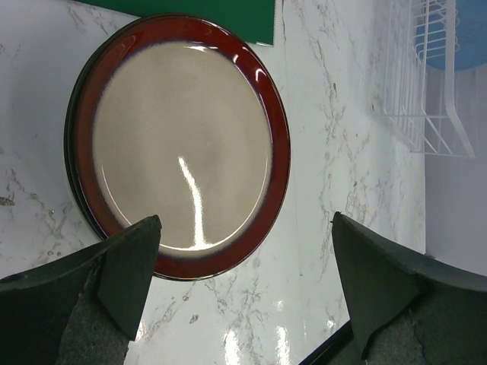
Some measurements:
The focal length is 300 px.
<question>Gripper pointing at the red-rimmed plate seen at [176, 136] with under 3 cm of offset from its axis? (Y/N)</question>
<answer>N</answer>
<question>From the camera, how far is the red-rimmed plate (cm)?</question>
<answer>approx. 23.6 cm</answer>
